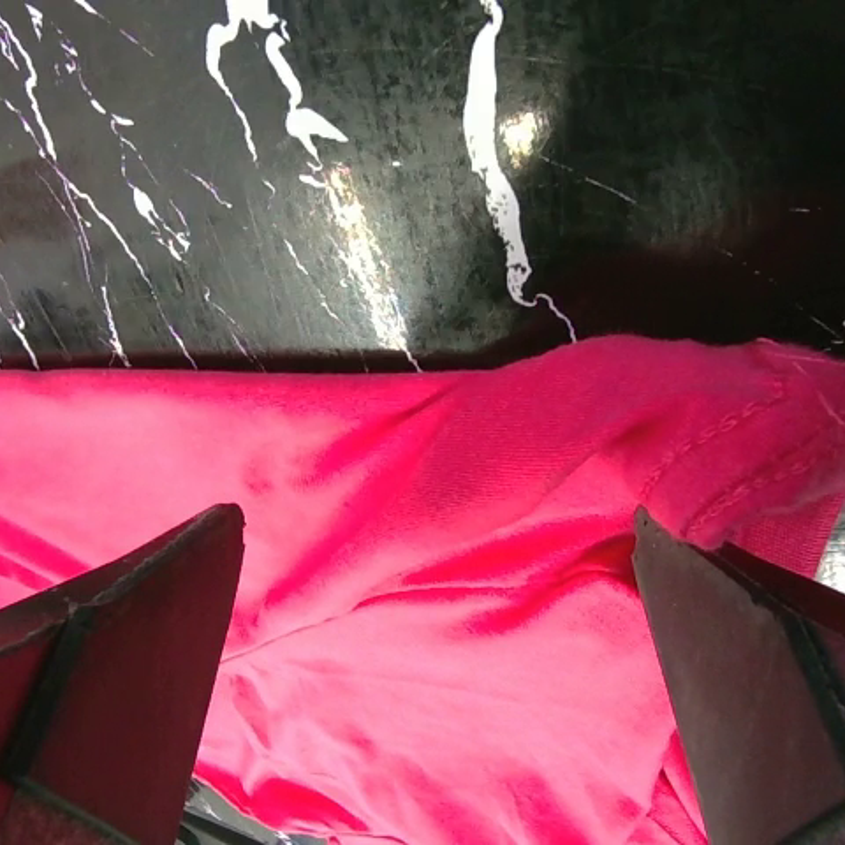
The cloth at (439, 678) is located 8.4 centimetres from the end effector's fingertips.
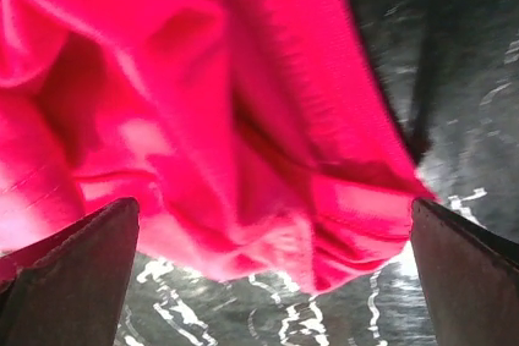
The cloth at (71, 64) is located 7.1 centimetres from the end effector's fingertips.
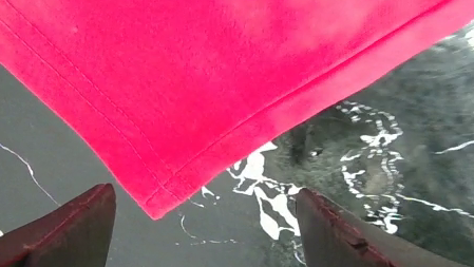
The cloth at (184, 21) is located 6.2 centimetres from the end effector's fingertips.
